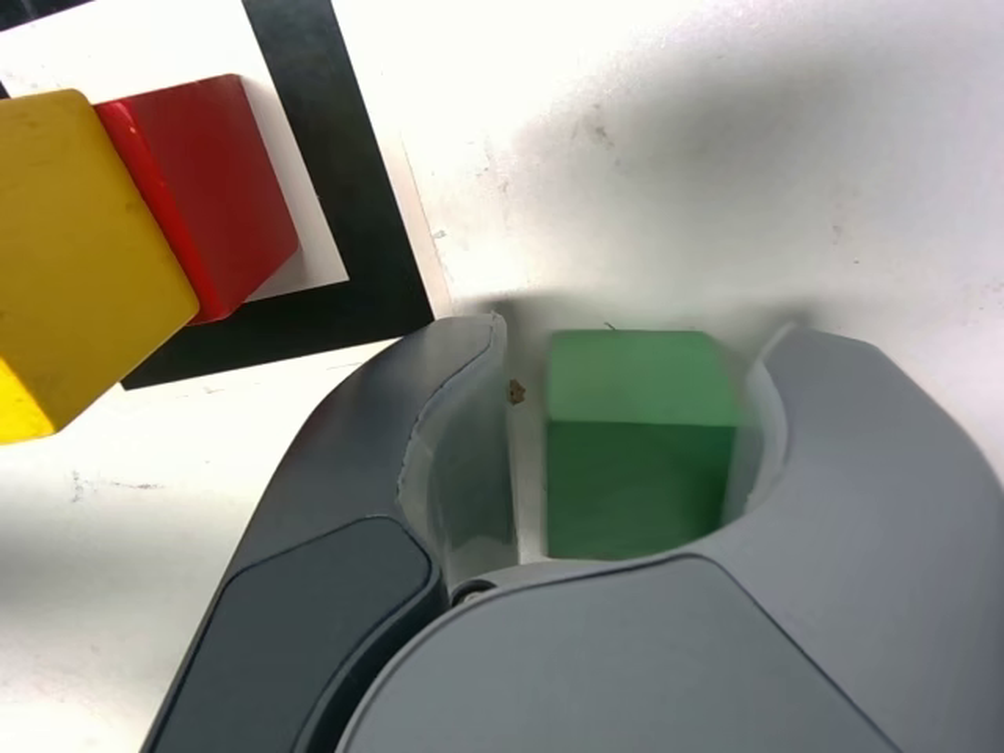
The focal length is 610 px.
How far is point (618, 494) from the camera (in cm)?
12.1
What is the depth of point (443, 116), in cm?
13.2
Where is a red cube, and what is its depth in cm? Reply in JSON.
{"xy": [203, 189], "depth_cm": 11.4}
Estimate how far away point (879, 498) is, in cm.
6.7
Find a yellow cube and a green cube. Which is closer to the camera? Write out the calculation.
Yellow cube: pixel (65, 267), depth ≈ 8.7 cm
Green cube: pixel (639, 438), depth ≈ 11.6 cm
Comparison: 8.7 < 11.6
Closer to the camera: yellow cube
